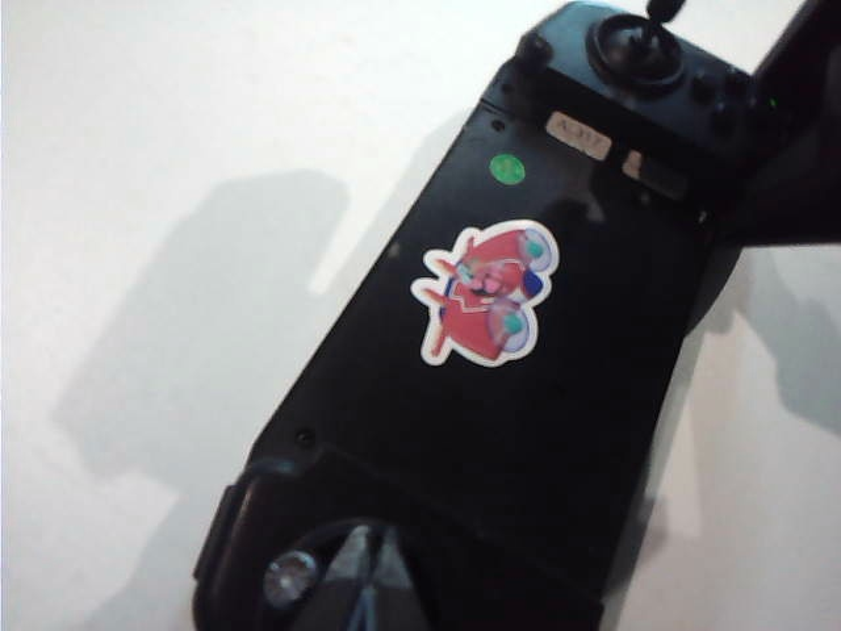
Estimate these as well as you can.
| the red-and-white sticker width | 0.036 metres |
